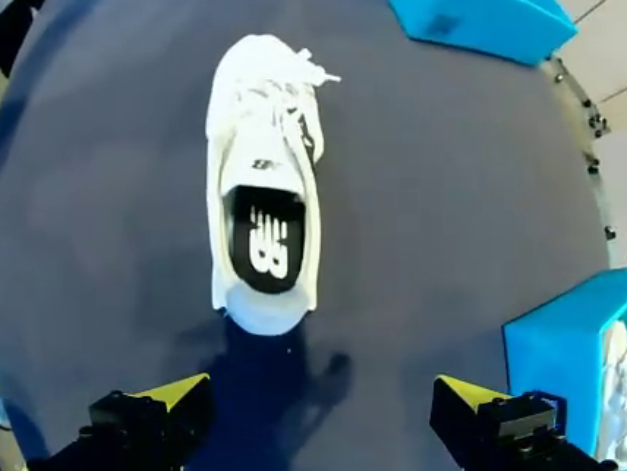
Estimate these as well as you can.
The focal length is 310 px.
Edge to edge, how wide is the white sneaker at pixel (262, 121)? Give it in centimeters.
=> 7.5 cm
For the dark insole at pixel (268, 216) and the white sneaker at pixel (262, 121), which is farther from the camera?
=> The dark insole
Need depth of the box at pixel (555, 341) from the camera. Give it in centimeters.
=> 24.0 cm
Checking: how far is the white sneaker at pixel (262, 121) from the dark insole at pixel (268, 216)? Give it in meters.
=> 0.077 m
